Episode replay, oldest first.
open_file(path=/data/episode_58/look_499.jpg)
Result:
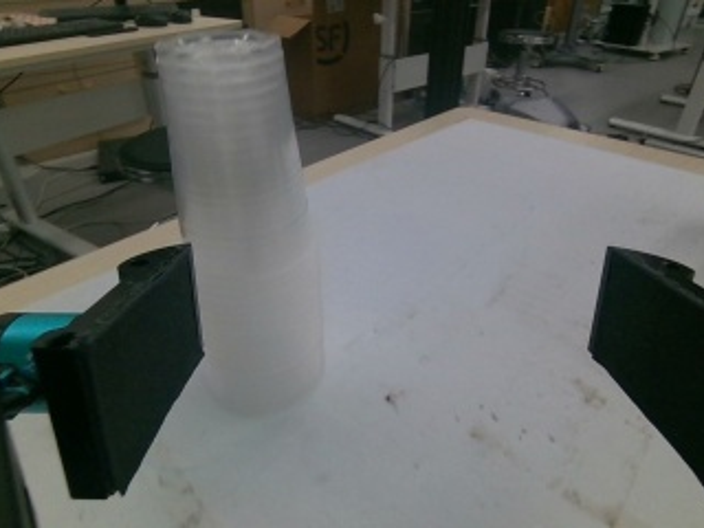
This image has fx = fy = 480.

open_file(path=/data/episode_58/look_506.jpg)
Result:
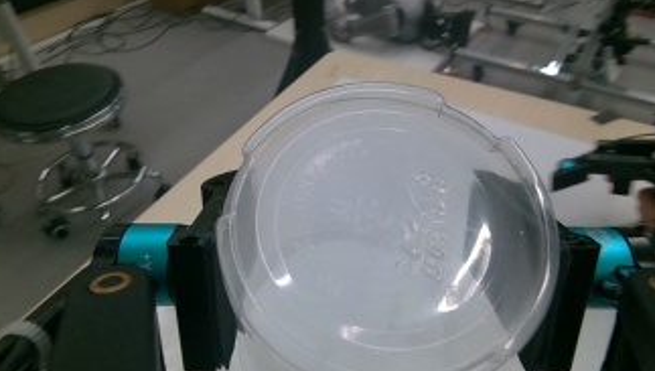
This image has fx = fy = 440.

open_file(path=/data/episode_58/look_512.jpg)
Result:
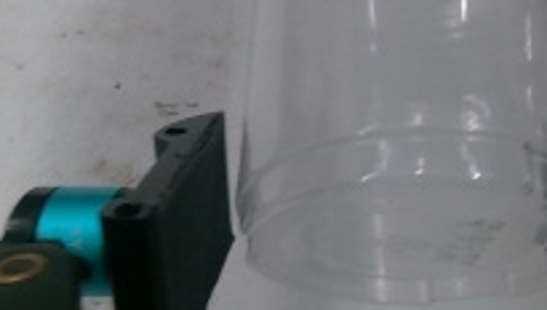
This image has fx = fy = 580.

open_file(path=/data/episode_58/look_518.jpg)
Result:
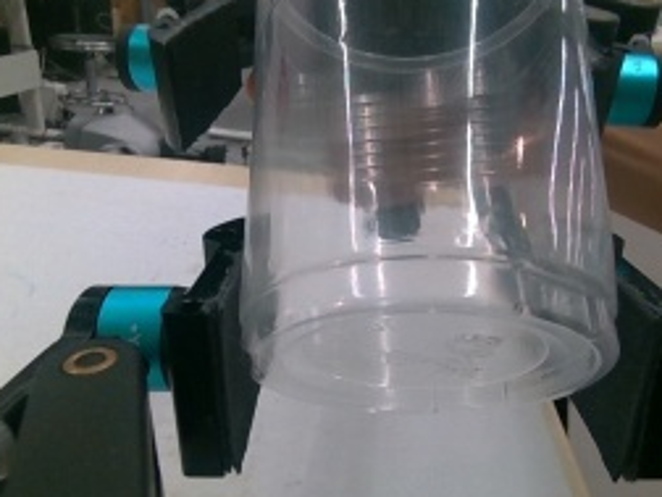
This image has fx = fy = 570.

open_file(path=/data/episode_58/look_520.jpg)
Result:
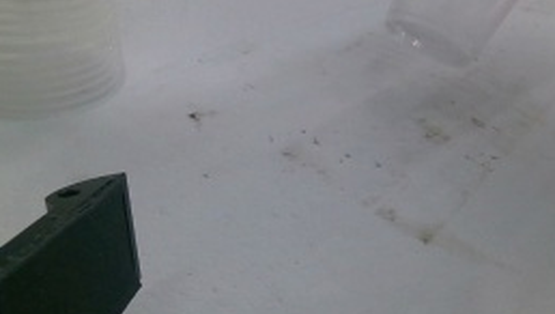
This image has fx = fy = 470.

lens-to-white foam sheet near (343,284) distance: 0.15 meters
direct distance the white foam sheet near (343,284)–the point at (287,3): 0.26 meters
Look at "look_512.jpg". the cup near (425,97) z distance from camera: 0.07 meters
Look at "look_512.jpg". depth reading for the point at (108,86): 0.23 meters
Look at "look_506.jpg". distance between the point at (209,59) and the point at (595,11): 2.01 meters
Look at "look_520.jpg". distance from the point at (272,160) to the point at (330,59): 0.11 meters
